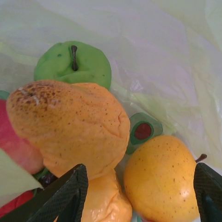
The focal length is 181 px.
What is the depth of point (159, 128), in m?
0.208
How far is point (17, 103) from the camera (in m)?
0.104
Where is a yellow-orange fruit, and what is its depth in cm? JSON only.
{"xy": [161, 181], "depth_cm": 14.0}
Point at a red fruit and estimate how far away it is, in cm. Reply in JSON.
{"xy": [10, 139], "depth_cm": 13.1}
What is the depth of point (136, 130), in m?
0.203
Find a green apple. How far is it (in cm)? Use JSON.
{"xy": [73, 64], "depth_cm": 15.9}
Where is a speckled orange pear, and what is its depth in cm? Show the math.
Pixel: (71, 130)
Opposite edges: (12, 126), (129, 133)
Span in pixels = sqrt((129 - 12)**2 + (133 - 126)**2) = 117 px
Actual span ~ 7.2 cm
Depth = focal length * actual span / span in pixels = 181 * 7.2 / 117 = 11.1 cm
